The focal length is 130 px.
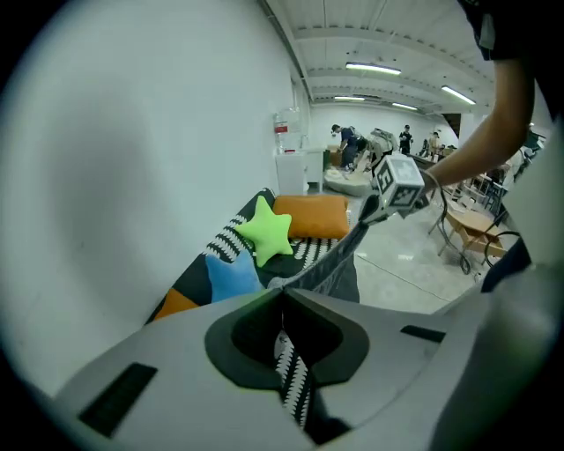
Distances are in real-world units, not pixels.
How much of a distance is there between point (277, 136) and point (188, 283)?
59.27 inches

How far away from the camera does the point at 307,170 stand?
249.5 cm

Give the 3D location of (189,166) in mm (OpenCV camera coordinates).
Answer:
(-371, -237, 452)

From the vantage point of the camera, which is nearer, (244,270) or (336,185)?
(244,270)

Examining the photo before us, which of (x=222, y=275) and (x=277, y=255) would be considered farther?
(x=277, y=255)

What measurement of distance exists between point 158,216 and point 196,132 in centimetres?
38.4

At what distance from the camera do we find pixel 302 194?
1538 millimetres

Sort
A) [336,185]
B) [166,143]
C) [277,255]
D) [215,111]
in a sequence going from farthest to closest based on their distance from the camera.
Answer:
[336,185], [277,255], [215,111], [166,143]

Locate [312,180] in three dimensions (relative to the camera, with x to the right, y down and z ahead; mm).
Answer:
(626, -906, 2591)

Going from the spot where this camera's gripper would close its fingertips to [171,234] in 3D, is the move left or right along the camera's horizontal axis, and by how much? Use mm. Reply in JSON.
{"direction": "left", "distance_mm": 406}

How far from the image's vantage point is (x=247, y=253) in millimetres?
615

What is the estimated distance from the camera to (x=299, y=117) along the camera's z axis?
117.5cm

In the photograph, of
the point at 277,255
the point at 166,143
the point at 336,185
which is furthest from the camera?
the point at 336,185

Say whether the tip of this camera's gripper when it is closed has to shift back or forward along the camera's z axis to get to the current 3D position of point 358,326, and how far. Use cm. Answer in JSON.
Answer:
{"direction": "back", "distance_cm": 5.8}

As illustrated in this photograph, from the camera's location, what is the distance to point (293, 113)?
44.61 inches

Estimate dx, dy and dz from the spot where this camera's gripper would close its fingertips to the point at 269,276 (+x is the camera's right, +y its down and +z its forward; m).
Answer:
(-0.076, 0.234, 0.610)

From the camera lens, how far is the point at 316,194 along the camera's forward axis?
8.211ft

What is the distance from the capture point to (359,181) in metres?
2.405

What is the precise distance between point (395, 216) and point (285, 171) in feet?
5.987

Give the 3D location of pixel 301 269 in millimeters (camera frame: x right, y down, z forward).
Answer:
(115, 249, 725)

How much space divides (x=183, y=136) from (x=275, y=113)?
1302 millimetres

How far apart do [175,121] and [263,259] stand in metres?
0.772

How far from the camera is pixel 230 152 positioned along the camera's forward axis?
0.689 m

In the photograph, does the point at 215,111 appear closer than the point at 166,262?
No

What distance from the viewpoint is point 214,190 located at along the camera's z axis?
611 mm

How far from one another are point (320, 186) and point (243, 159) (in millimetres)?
2098

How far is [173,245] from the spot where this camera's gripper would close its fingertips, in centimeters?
50.6
